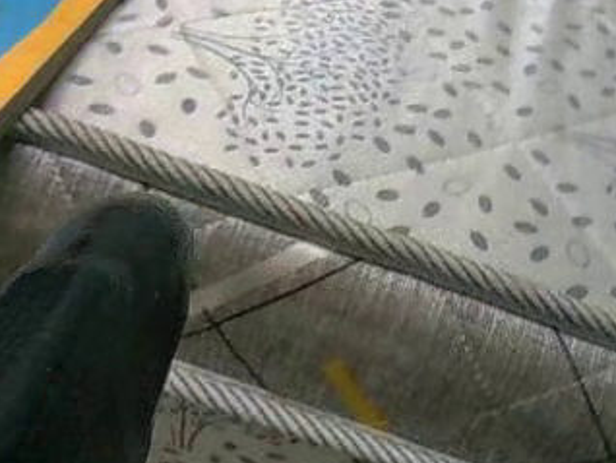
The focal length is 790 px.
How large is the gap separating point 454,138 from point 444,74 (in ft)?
0.12

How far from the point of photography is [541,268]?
0.27 meters

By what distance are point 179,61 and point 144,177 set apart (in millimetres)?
59

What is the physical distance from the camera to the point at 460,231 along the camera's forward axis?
27.3 cm

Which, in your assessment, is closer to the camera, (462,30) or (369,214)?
(369,214)

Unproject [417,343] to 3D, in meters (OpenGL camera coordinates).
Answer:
(0.036, -0.037, -0.262)

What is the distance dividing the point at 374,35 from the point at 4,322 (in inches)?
11.16

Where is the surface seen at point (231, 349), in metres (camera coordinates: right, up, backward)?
(-0.026, -0.041, -0.279)

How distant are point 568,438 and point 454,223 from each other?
0.270 ft

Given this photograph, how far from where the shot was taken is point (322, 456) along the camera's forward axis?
0.30m

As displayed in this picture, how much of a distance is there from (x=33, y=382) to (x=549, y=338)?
0.22m

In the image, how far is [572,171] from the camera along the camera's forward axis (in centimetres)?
30.0

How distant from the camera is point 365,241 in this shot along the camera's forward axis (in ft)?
0.86

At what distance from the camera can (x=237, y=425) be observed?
1.009 feet

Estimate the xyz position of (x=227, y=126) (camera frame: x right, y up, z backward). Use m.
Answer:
(-0.028, 0.037, -0.286)

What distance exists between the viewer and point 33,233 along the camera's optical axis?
0.28 meters

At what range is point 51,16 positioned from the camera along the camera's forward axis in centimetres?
29.4

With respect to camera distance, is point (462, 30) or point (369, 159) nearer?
point (369, 159)

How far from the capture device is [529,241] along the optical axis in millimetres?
275

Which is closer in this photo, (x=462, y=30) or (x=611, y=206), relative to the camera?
(x=611, y=206)

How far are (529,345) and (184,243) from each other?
186 millimetres
